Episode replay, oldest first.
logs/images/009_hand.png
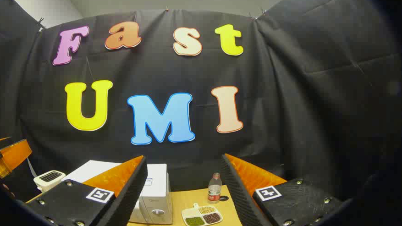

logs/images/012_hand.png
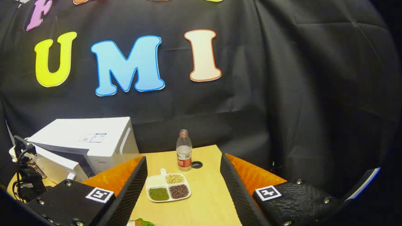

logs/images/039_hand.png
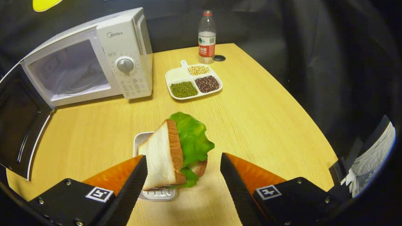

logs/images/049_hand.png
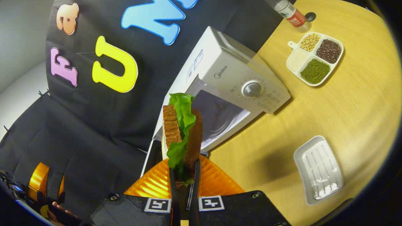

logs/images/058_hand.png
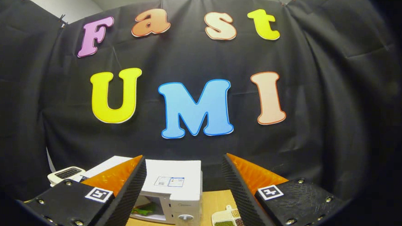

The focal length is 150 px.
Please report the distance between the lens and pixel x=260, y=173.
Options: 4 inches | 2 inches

4 inches

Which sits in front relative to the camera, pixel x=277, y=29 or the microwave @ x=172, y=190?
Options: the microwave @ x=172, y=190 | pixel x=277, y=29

the microwave @ x=172, y=190

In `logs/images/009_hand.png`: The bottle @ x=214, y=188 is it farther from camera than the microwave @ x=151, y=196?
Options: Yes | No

Yes

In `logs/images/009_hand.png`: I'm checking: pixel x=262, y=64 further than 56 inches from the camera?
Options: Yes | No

No

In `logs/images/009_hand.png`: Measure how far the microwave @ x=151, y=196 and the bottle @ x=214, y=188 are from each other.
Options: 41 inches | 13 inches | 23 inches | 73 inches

13 inches

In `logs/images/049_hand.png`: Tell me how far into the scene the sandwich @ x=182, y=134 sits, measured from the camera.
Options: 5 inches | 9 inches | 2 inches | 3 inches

5 inches

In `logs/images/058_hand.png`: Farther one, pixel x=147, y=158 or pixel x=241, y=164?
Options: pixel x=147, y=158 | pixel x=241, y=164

pixel x=147, y=158

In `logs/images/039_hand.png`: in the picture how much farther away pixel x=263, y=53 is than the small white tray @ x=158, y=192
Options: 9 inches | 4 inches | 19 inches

19 inches

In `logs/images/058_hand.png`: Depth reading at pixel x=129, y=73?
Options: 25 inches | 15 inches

25 inches

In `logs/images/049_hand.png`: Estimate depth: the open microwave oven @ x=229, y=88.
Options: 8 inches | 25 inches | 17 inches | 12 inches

12 inches

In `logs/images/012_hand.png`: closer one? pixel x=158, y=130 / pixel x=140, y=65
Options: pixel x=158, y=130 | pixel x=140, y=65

pixel x=140, y=65

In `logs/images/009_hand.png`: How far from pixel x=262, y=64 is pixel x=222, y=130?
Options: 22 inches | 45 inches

22 inches

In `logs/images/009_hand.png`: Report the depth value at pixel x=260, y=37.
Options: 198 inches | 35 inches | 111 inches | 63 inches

35 inches

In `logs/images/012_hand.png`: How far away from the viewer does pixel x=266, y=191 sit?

3 inches.

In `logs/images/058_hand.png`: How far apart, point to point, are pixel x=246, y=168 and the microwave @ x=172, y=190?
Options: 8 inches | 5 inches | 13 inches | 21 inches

13 inches

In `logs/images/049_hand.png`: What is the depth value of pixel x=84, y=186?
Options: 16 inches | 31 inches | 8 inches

31 inches

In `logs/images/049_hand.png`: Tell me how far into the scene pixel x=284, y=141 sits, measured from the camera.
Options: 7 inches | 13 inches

13 inches

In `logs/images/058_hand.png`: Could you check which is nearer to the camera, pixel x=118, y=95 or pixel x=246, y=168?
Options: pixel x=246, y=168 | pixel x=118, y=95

pixel x=246, y=168

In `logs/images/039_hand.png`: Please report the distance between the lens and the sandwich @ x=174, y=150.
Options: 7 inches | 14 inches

7 inches

